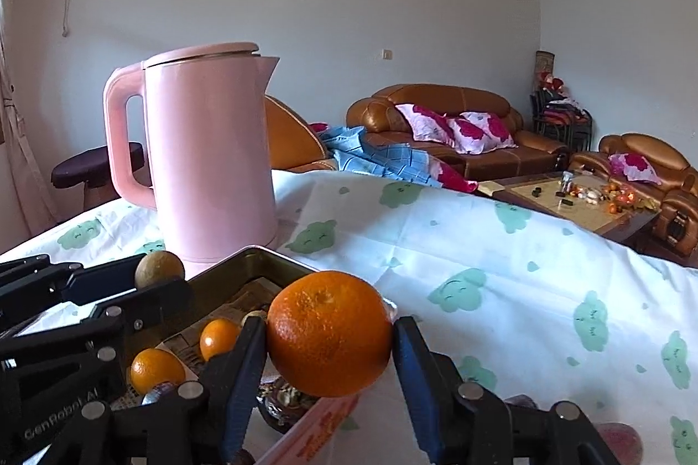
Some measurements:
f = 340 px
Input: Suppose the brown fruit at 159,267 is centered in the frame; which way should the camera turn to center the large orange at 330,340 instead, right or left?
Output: right
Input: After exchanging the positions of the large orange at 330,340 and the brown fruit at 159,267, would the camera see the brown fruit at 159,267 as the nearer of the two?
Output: yes
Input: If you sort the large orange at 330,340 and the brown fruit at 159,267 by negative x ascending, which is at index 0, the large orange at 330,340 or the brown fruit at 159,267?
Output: the large orange
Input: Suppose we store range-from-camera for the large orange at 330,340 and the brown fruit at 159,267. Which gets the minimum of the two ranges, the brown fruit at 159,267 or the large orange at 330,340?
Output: the large orange
